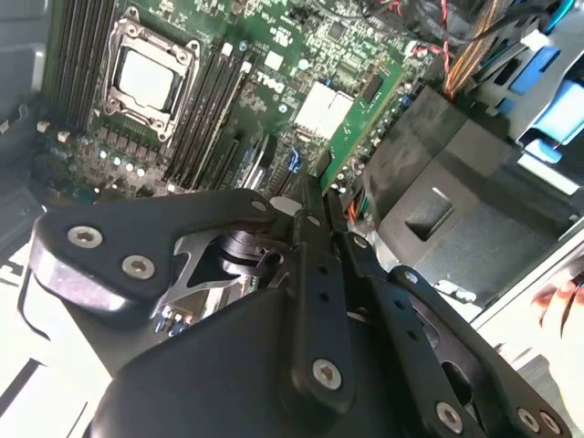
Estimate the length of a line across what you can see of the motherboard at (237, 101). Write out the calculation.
Physical size ≈ 34.7 cm
Edges: (43, 101), (408, 101)
Apparent size = 408 − 43 = 365 px
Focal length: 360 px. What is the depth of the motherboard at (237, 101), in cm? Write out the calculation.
Depth = focal length × physical size / apparent size = 360 × 34.7 / 365 = 34.2 cm
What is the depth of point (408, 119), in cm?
29.5
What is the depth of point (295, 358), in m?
0.066
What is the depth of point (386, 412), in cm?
7.1
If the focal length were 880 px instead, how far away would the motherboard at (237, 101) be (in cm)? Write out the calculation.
Depth = focal length × physical size / apparent size = 880 × 34.7 / 365 = 83.7 cm
